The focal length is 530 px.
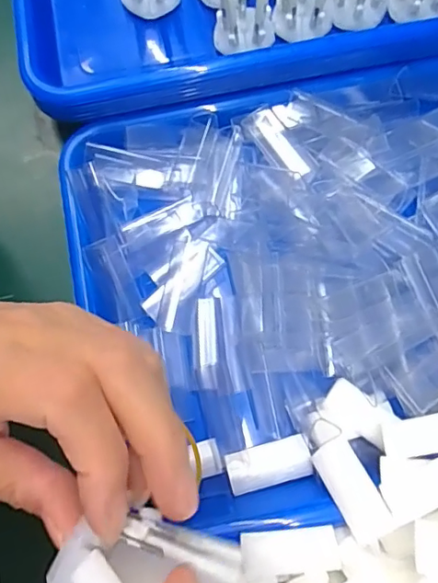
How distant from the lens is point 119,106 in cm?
31.8

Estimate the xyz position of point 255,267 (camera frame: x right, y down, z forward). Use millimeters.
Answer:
(21, -18, 316)

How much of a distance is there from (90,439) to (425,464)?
176 mm

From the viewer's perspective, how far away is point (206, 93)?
320 millimetres

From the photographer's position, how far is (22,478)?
0.615 feet

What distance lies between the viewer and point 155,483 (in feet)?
0.570

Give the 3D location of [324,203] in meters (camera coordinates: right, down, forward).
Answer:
(0.064, -0.056, 0.318)

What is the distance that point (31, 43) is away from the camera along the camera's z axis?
14.24 inches

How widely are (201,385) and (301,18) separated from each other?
0.791ft

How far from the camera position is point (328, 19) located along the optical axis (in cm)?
32.9

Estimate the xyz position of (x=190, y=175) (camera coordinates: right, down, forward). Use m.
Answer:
(-0.019, -0.076, 0.327)

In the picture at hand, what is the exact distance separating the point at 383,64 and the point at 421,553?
275 millimetres

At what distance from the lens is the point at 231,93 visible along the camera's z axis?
324mm

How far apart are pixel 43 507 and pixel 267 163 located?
0.227 metres

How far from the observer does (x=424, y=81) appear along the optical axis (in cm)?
33.4

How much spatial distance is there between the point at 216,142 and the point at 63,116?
9.8cm

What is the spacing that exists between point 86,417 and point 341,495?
16.6cm

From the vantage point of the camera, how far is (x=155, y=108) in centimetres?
32.4
